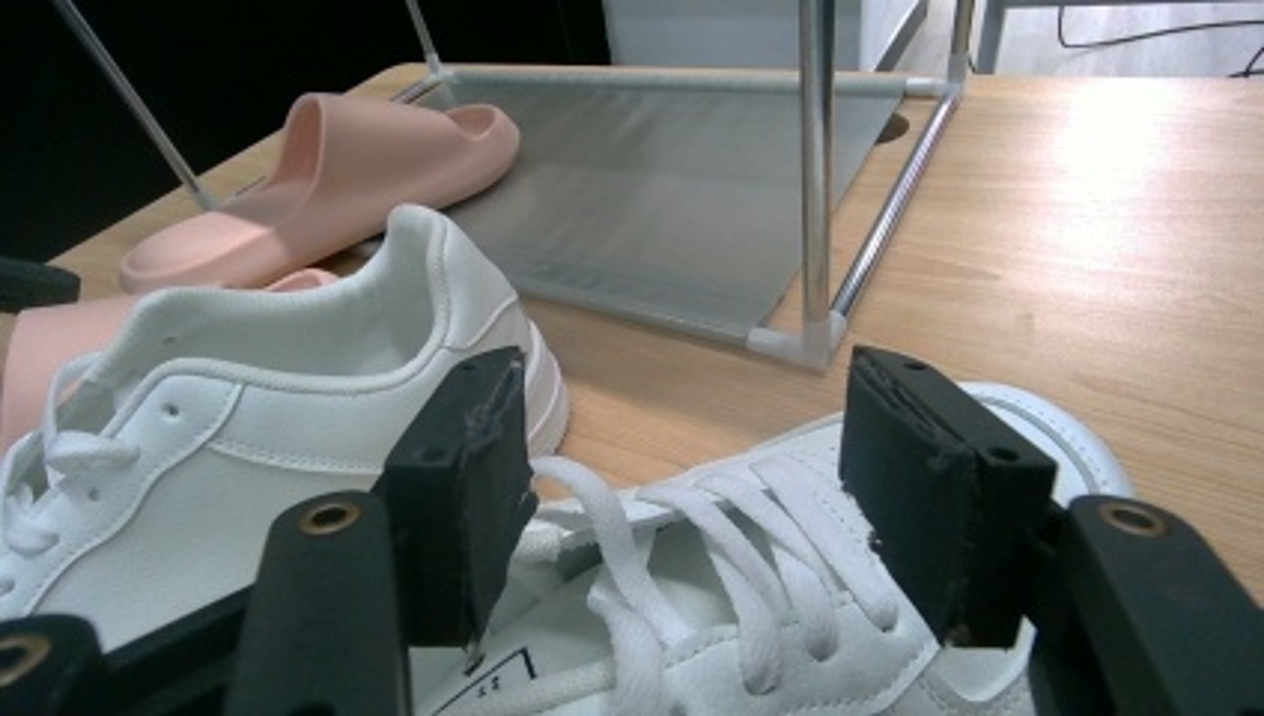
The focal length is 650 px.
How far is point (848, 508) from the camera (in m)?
0.14
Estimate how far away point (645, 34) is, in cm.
176.3
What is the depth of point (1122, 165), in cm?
32.9
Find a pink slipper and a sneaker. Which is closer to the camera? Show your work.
Pink slipper: pixel (380, 156), depth ~ 39.9 cm
Sneaker: pixel (239, 410), depth ~ 18.1 cm
Depths: 18.1 < 39.9
Closer to the camera: sneaker
